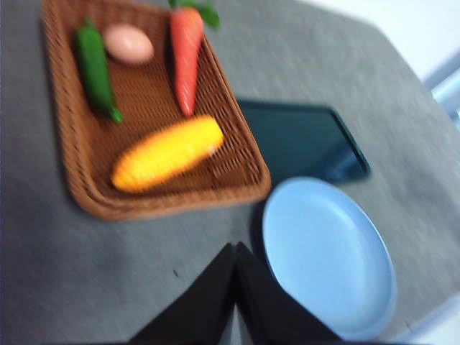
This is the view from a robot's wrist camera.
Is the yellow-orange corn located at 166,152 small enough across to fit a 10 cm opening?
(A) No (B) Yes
B
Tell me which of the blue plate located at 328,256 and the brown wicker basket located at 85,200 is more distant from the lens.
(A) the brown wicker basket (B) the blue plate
B
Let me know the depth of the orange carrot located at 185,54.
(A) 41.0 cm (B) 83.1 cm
A
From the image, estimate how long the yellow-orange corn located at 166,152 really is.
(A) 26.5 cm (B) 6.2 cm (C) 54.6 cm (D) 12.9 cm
D
